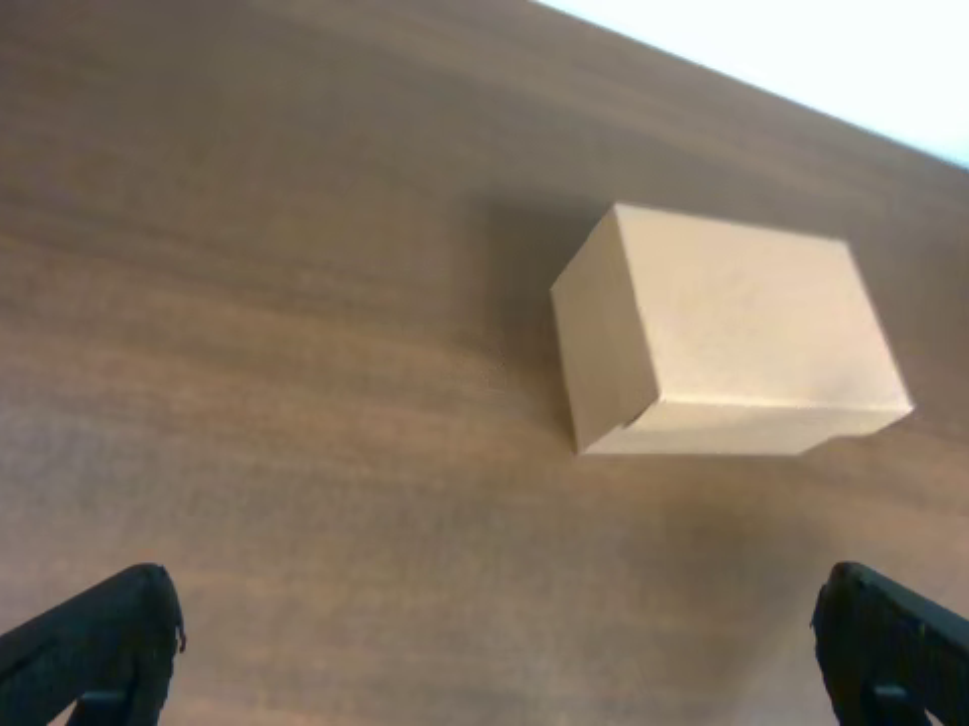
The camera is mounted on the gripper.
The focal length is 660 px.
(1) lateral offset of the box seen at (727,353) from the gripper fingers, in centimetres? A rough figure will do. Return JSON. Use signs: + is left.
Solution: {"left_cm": -13}
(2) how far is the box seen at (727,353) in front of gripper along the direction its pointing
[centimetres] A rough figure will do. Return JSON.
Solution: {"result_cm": 28}
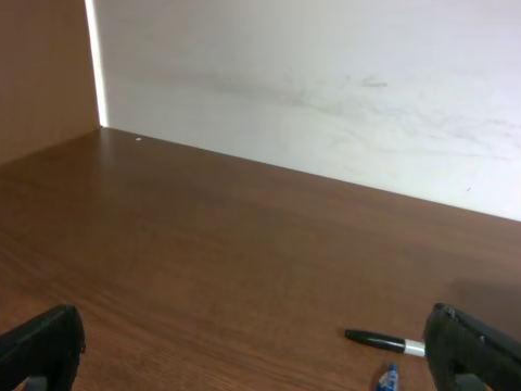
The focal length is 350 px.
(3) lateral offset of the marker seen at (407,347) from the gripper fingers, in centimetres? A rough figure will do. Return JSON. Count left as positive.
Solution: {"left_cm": -13}
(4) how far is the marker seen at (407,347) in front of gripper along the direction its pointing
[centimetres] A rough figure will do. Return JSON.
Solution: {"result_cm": 15}
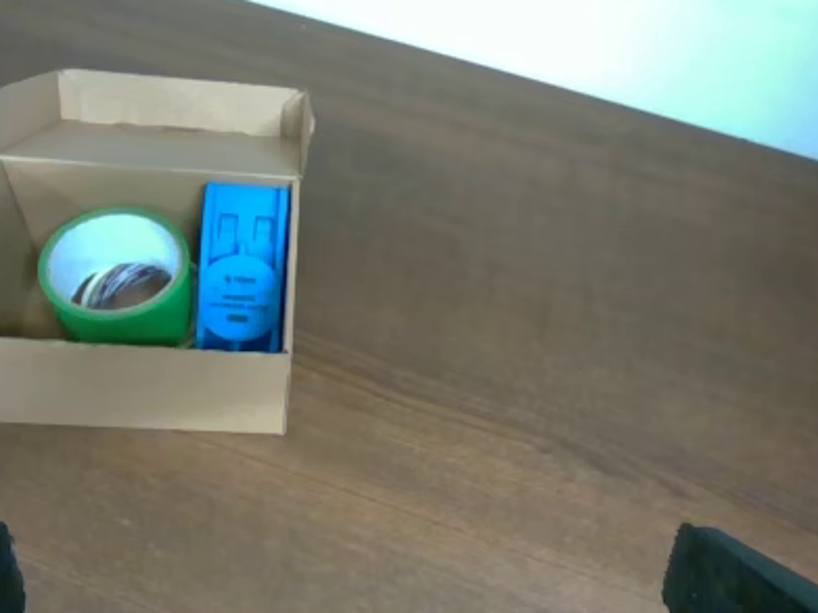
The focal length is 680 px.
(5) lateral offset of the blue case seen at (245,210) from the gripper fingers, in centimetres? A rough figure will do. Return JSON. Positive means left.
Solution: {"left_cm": 7}
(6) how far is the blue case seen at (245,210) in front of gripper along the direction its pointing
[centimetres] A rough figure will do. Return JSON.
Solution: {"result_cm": 35}
